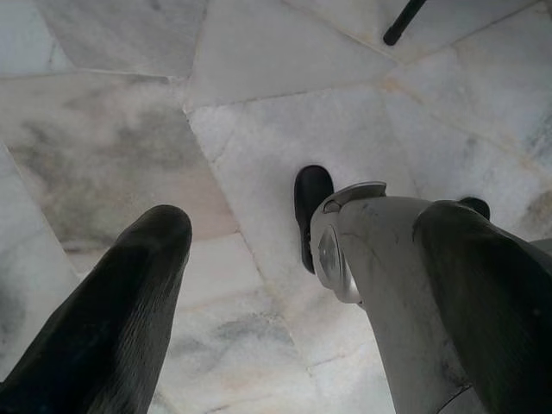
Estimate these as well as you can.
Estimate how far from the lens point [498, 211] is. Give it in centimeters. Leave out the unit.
60.0
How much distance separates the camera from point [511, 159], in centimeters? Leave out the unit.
58.3
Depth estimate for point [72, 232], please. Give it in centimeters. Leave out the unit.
58.2
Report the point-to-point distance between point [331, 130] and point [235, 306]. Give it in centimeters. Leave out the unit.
34.2
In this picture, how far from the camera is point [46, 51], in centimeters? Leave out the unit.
53.8
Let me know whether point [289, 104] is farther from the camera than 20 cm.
Yes
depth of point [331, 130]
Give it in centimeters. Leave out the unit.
57.0
